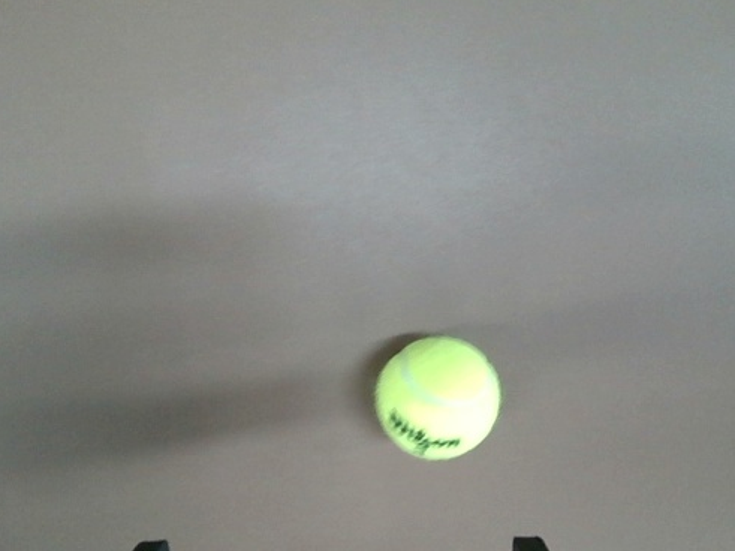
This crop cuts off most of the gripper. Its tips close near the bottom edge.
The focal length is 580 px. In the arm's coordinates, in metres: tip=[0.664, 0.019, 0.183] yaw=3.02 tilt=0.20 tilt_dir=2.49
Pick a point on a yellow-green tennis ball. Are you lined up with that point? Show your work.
Yellow-green tennis ball: at (439, 388)
Going straight down, the gripper lands at: (305, 372)
Error right in the picture ~ 0.066 m
Error up in the picture ~ 0.003 m
Picture right, in the arm's axes = (cos(yaw), sin(yaw)) = (cos(3.02), sin(3.02)) = (-0.993, 0.121)
Picture up, in the arm's axes = (-sin(yaw), cos(yaw)) = (-0.121, -0.993)
Move = error right * picture right + error up * picture up = 0.066 * (-0.993, 0.121) + 0.003 * (-0.121, -0.993) = (-0.066, 0.005) m
New position = tip + move = (0.664, 0.019) + (-0.066, 0.005) = (0.598, 0.024) m
Length of the move = sqrt((-0.066)**2 + 0.005**2) = 0.066 m
Lined up (within 0.02 m)? 0.066 >= 0.02, so no
